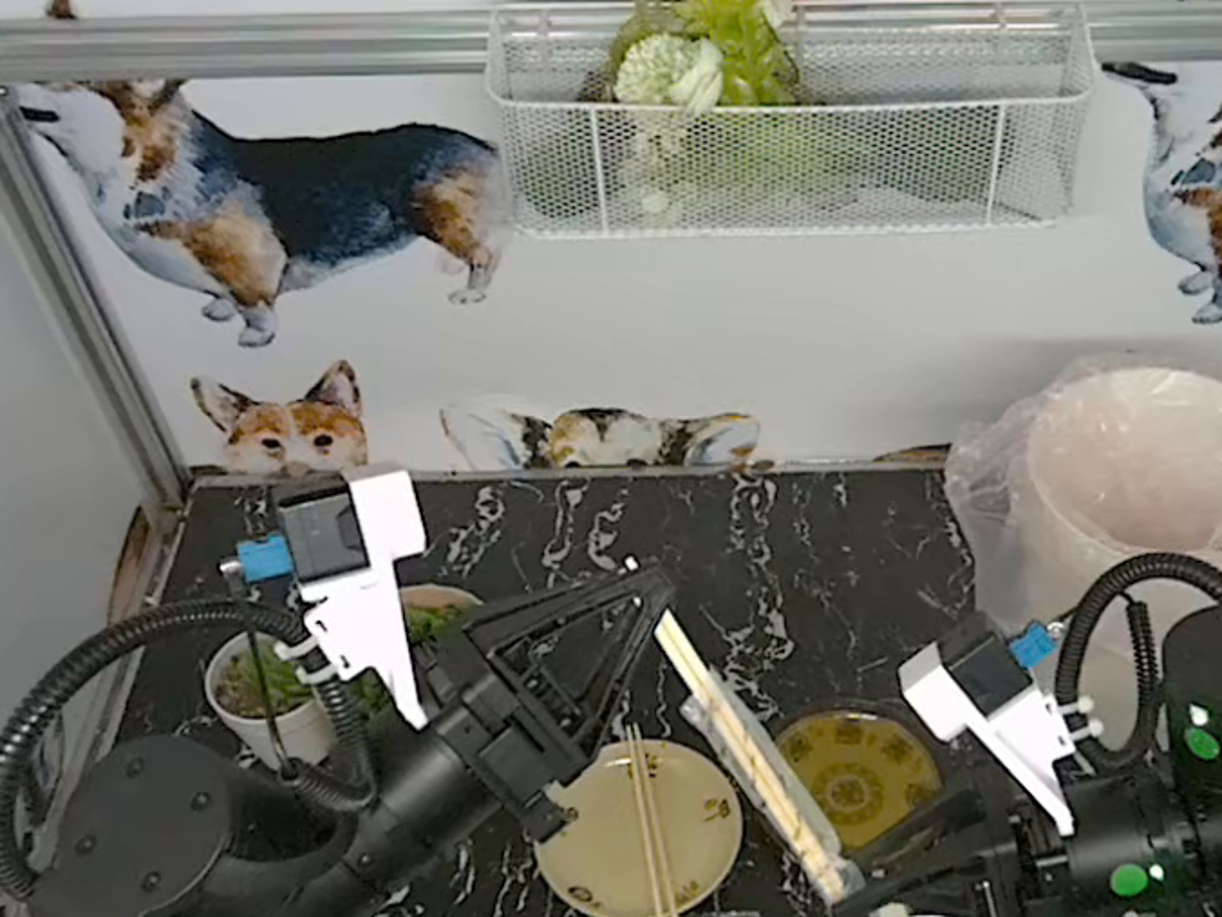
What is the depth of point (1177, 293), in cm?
115.9
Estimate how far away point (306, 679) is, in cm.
48.6
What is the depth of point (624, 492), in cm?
123.7
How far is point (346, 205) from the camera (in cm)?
107.8
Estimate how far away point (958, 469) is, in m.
0.965
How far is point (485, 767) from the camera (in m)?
0.470
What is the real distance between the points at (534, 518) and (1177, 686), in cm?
79.1
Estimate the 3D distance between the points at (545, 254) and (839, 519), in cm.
34.4
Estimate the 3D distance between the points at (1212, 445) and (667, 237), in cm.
40.7
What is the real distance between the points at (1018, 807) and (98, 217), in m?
0.891
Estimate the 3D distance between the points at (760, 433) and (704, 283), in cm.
17.4
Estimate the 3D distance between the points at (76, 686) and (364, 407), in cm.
88.3
